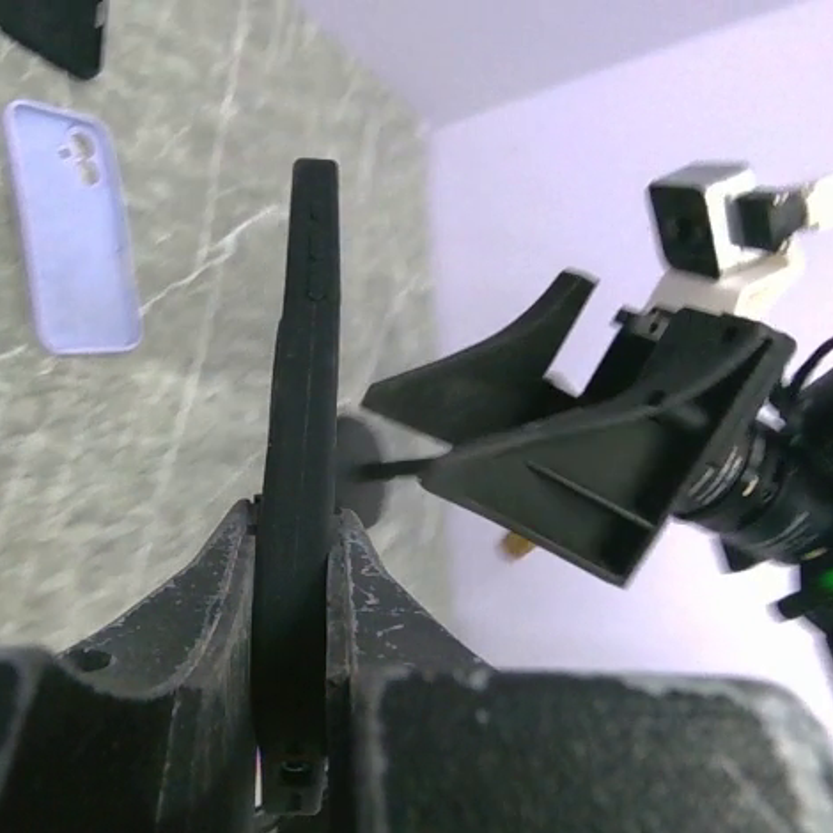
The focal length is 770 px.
> What's the camera depth reading for the lilac case (cm)? Leave out the unit.
47.8
> wondering how long the lilac case is
Report lengths in cm. Leave out the unit.
15.5
